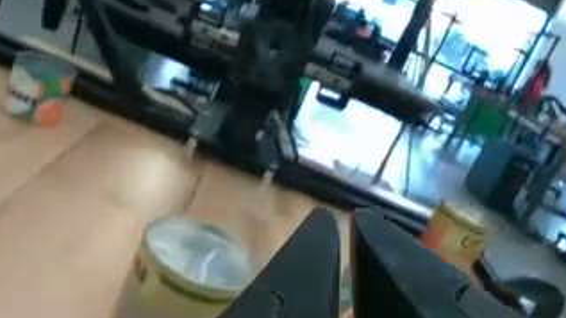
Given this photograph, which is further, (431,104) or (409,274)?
(431,104)

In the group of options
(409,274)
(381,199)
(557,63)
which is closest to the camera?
(409,274)

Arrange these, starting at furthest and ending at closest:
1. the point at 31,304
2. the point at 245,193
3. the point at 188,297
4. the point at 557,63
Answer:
1. the point at 557,63
2. the point at 245,193
3. the point at 31,304
4. the point at 188,297

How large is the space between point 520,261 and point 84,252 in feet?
13.91

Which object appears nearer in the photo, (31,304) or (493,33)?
(31,304)

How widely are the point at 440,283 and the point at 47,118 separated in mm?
611

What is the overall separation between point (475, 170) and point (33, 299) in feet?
16.60

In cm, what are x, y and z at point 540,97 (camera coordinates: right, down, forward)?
(222.1, -53.3, 491.0)

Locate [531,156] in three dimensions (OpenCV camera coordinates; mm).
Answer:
(2121, -25, 4884)

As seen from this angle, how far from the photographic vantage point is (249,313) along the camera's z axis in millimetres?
67

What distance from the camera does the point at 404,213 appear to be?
845 millimetres

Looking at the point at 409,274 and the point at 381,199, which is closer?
the point at 409,274

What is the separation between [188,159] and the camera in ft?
2.34

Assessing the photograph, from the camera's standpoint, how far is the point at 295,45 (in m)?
0.58

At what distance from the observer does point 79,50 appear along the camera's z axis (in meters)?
0.88

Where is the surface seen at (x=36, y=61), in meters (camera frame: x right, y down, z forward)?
(-0.261, -0.104, 0.614)

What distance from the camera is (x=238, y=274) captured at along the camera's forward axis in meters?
0.31

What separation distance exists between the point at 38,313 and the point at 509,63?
16.949 ft

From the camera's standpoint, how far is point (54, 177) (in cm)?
52.9

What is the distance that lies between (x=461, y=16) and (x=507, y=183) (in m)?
1.50

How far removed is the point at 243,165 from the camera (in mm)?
762

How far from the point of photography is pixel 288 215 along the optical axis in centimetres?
69.0

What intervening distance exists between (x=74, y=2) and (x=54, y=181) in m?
0.32
